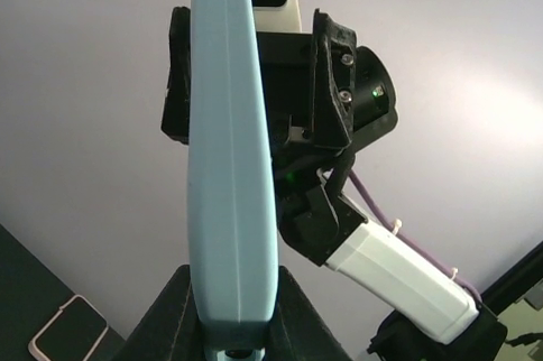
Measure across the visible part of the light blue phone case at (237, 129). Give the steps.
True size ~ 1.4 cm
Opposite edges: (188, 132), (266, 128)
Apparent size = sqrt((266 - 188)**2 + (132 - 128)**2) = 78 px
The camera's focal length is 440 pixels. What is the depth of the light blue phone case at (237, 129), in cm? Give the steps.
Distance = focal length * true size / apparent size = 440 * 1.4 / 78 = 7.9 cm
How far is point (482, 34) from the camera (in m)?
0.718
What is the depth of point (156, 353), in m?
0.058
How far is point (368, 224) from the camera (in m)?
0.363
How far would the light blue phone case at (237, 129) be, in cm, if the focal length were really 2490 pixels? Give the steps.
Distance = focal length * true size / apparent size = 2490 * 1.4 / 78 = 44.7 cm
